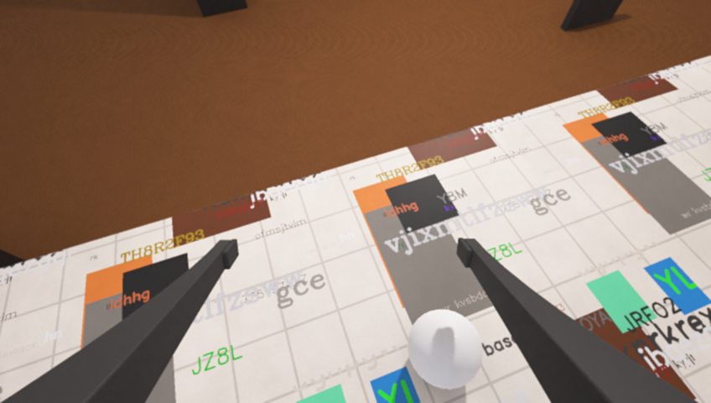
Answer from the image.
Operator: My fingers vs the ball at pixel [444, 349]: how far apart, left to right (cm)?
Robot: To be in line with the ball at pixel [444, 349], the fingertips should slide 5 cm right.
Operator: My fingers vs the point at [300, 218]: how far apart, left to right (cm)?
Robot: To be in line with the point at [300, 218], the fingertips should slide 4 cm left.
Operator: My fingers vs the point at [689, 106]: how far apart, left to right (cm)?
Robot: To be in line with the point at [689, 106], the fingertips should slide 31 cm right.
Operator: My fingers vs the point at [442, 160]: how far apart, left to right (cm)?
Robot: To be in line with the point at [442, 160], the fingertips should slide 8 cm right.
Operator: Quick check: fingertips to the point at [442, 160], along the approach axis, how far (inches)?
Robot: The along-axis distance from the fingertips to the point at [442, 160] works out to 5 in.
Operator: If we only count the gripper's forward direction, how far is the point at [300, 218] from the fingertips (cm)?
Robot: The approach-axis offset between the TCP and the point at [300, 218] is 9 cm.
